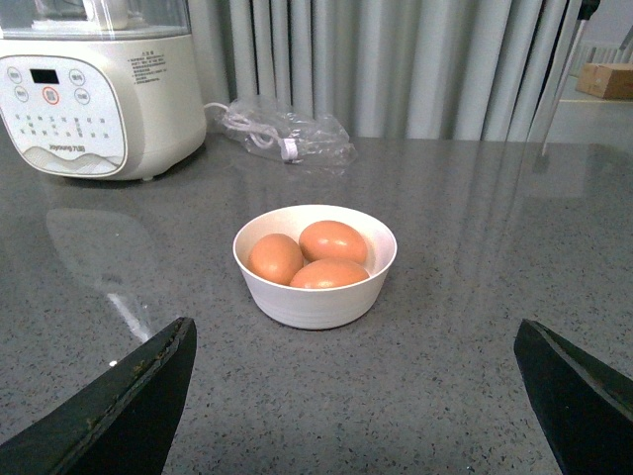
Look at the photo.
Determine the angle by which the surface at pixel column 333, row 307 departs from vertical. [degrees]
17

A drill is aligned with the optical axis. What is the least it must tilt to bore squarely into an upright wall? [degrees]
30

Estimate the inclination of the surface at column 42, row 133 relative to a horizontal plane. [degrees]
89

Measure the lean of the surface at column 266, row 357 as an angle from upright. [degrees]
90

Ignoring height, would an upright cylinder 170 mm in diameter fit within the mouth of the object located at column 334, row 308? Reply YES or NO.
NO

